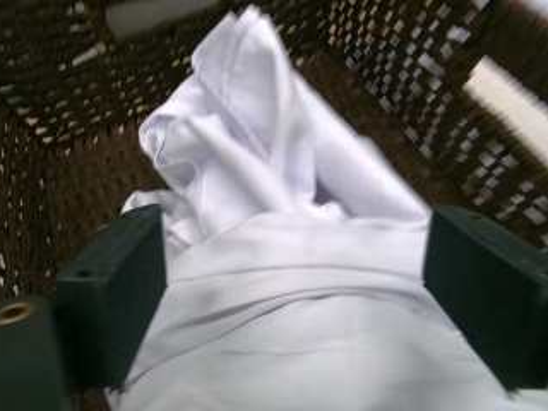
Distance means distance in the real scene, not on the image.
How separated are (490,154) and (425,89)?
5.7cm

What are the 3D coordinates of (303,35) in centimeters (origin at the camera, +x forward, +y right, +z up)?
(30.5, 2.4, 13.9)

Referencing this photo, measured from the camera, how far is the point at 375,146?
0.857ft

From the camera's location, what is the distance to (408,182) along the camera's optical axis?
244 mm

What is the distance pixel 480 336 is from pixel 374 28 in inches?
9.07

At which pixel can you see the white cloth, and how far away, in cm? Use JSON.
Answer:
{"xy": [269, 154], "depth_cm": 18.5}

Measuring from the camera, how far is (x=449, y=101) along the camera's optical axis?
0.21 meters

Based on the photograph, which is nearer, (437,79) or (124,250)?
(124,250)

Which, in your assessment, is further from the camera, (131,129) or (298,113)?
(131,129)

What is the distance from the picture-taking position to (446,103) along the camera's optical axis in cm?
21.6

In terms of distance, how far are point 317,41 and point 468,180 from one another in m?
0.17

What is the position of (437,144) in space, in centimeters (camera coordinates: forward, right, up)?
(23.6, 10.1, 3.8)

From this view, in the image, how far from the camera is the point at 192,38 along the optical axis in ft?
0.88

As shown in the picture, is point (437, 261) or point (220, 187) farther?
point (220, 187)

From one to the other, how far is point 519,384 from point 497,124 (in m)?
0.16

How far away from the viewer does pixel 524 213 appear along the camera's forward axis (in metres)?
0.19

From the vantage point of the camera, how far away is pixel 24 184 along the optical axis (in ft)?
0.78

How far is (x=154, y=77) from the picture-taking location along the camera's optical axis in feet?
0.91
